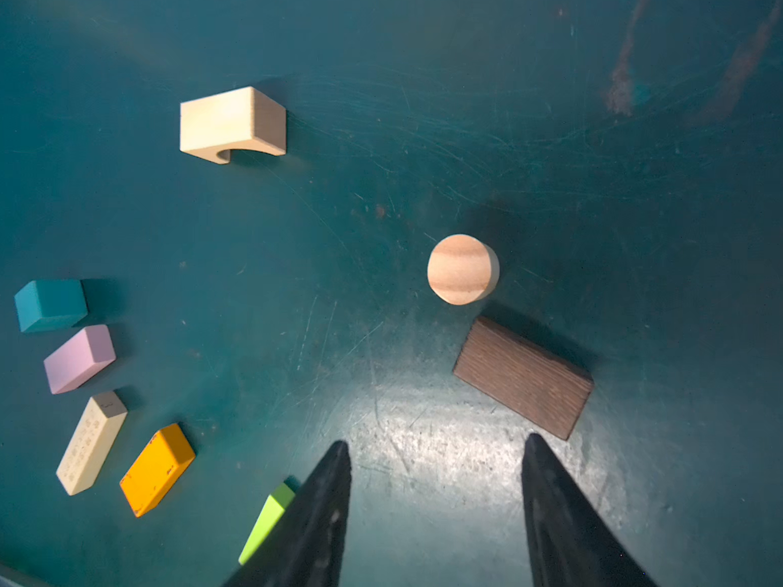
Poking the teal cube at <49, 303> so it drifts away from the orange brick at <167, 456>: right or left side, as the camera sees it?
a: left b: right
b
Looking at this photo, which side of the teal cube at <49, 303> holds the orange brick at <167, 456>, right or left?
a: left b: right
b
